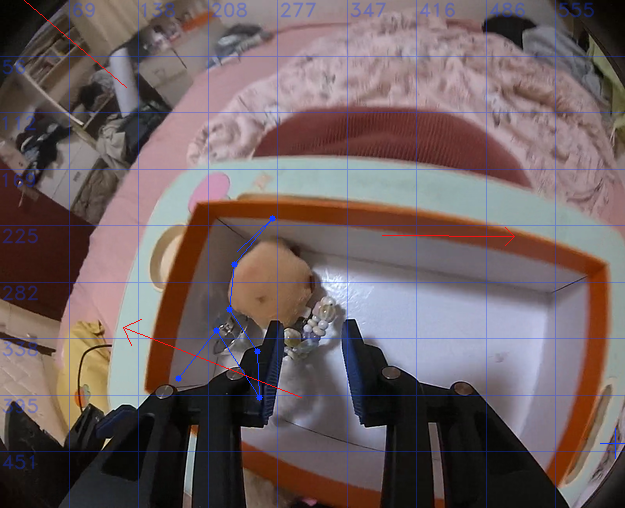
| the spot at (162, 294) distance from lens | 13.0 cm |
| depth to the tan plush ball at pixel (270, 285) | 14.5 cm |
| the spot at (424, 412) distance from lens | 5.5 cm |
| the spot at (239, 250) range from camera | 18.2 cm |
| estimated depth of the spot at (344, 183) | 18.6 cm |
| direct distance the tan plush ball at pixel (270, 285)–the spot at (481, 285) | 13.9 cm |
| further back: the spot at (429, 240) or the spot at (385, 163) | the spot at (385, 163) |
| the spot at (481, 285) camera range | 13.2 cm |
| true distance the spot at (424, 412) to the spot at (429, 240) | 8.5 cm |
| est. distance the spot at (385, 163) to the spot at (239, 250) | 13.7 cm |
